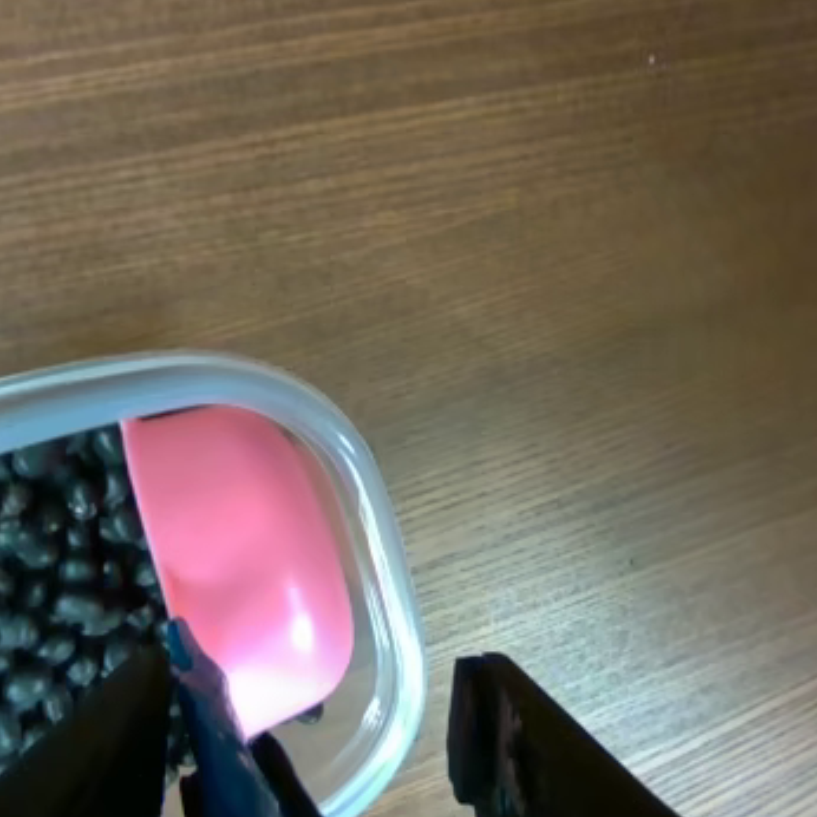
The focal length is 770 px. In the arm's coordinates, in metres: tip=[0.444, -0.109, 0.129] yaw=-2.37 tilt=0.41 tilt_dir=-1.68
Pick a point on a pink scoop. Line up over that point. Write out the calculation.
Pink scoop: pixel (239, 527)
Where the gripper would land: (219, 524)
Offset right in the image ~ 0.004 m
Offset up in the image ~ -0.001 m
Image right, in the arm's axes = (cos(yaw), sin(yaw)) = (cos(-2.37), sin(-2.37)) = (-0.717, -0.697)
Image up, in the arm's axes = (-sin(yaw), cos(yaw)) = (0.697, -0.717)
Move = offset right * image right + offset up * image up = 0.004 * (-0.717, -0.697) + (-0.001) * (0.697, -0.717) = (-0.004, -0.002) m
Target = tip + move = (0.444, -0.109) + (-0.004, -0.002) = (0.440, -0.111) m
Length of the move = sqrt((-0.004)**2 + (-0.002)**2) = 0.004 m
Already lined up (within 0.02 m)? 0.004 < 0.02, so yes
